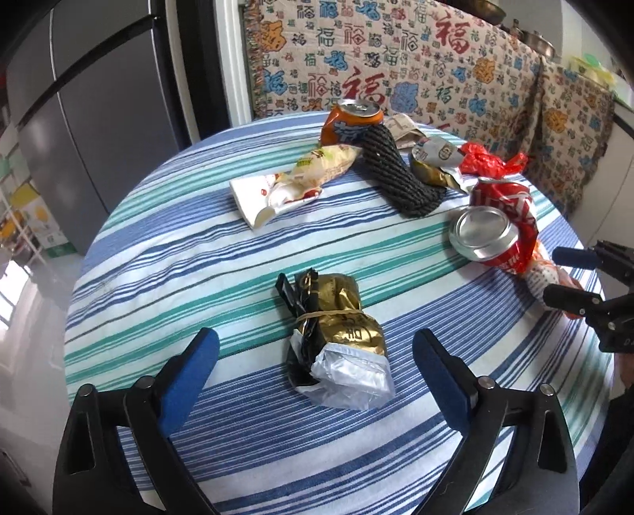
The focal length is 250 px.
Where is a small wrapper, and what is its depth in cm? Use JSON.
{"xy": [337, 363], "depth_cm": 9.8}
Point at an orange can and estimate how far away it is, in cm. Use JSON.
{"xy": [346, 124], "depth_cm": 23.6}
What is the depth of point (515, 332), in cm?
13.6
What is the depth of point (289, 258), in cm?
18.0
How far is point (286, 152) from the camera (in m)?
0.294
